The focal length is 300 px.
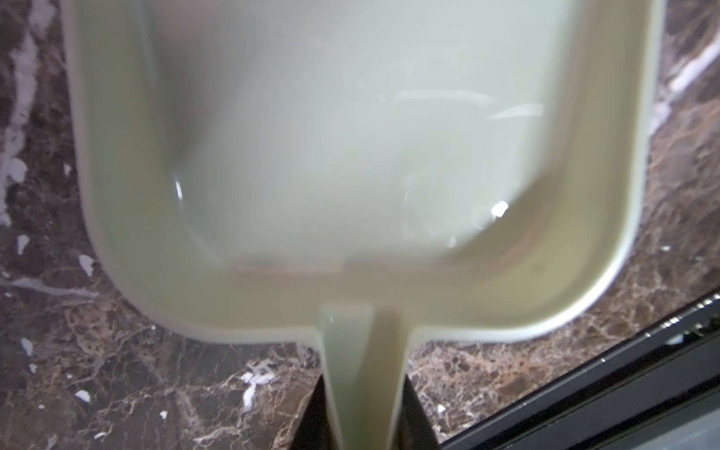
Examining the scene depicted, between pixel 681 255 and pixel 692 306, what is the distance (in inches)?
0.95

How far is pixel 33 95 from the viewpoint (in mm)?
94

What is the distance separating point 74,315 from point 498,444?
0.651ft

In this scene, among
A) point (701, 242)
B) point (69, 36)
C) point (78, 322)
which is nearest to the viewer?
point (69, 36)

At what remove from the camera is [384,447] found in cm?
7.0

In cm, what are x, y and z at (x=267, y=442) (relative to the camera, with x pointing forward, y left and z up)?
(15.1, 4.6, -10.0)

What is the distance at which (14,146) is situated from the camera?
100 mm

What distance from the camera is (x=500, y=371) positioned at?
0.13 meters

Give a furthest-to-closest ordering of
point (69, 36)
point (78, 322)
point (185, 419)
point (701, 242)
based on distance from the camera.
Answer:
1. point (185, 419)
2. point (78, 322)
3. point (701, 242)
4. point (69, 36)

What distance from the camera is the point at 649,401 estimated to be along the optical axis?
133 mm

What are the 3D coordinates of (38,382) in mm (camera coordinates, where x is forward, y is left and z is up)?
(141, 147, -67)

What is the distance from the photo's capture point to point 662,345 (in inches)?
4.86

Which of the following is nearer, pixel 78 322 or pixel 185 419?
pixel 78 322

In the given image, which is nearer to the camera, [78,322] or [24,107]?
[24,107]

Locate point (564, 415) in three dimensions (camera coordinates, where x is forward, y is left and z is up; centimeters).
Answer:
(13.8, -9.4, -8.2)

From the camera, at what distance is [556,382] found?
0.435 feet

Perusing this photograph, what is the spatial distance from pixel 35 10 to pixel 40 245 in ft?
0.25

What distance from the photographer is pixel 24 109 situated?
9.5 cm

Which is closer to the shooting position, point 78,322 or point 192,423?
point 78,322

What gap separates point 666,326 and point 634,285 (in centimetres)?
2.5

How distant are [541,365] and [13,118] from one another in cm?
21.1

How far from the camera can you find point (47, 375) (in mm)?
139

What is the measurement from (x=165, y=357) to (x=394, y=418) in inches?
4.33
